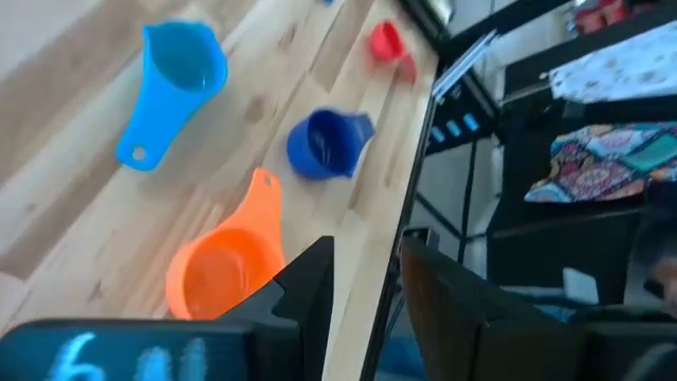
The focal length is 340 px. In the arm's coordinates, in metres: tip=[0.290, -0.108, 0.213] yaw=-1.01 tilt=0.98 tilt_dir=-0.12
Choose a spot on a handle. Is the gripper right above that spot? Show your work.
Handle: pixel (257, 216)
Going straight down, the gripper lands at: (177, 287)
Gap right in the image ≈ 0.050 m
Gap up in the image ≈ 0.059 m
Image right, in the arm's axes = (cos(yaw), sin(yaw)) = (cos(-1.01), sin(-1.01)) = (0.532, -0.847)
Image up, in the arm's axes = (-sin(yaw), cos(yaw)) = (0.847, 0.532)
Move = gap right × image right + gap up × image up = 0.050 × (0.532, -0.847) + 0.059 × (0.847, 0.532) = (0.077, -0.011) m
New position = tip + move = (0.290, -0.108) + (0.077, -0.011) = (0.367, -0.119) m
Length of the move = √(0.077² + (-0.011)²) = 0.078 m
Lined up (within 0.02 m)? 0.078 ≥ 0.02, so no
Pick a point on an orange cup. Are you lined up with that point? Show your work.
Orange cup: pixel (229, 262)
Going straight down, the gripper lands at: (177, 287)
Gap right in the image ≈ 0.052 m
Gap up in the image ≈ 0.026 m
Image right, in the arm's axes = (cos(yaw), sin(yaw)) = (cos(-1.01), sin(-1.01)) = (0.532, -0.847)
Image up, in the arm's axes = (-sin(yaw), cos(yaw)) = (0.847, 0.532)
Move = gap right × image right + gap up × image up = 0.052 × (0.532, -0.847) + 0.026 × (0.847, 0.532) = (0.050, -0.030) m
New position = tip + move = (0.290, -0.108) + (0.050, -0.030) = (0.340, -0.138) m
Length of the move = √(0.050² + (-0.030)²) = 0.058 m
Lined up (within 0.02 m)? 0.058 ≥ 0.02, so no
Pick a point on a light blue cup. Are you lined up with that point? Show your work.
Light blue cup: pixel (184, 58)
Going straight down, the gripper lands at: (177, 287)
Gap right in the image ≈ -0.021 m, ignoring height (the point only appears right of the landing spot because of the viewpoint)
Gap up in the image ≈ 0.195 m
Image right, in the arm's axes = (cos(yaw), sin(yaw)) = (cos(-1.01), sin(-1.01)) = (0.532, -0.847)
Image up, in the arm's axes = (-sin(yaw), cos(yaw)) = (0.847, 0.532)
Move = gap right × image right + gap up × image up = -0.021 × (0.532, -0.847) + 0.195 × (0.847, 0.532) = (0.154, 0.122) m
New position = tip + move = (0.290, -0.108) + (0.154, 0.122) = (0.444, 0.014) m
Length of the move = √(0.154² + 0.122²) = 0.196 m
Lined up (within 0.02 m)? 0.196 ≥ 0.02, so no
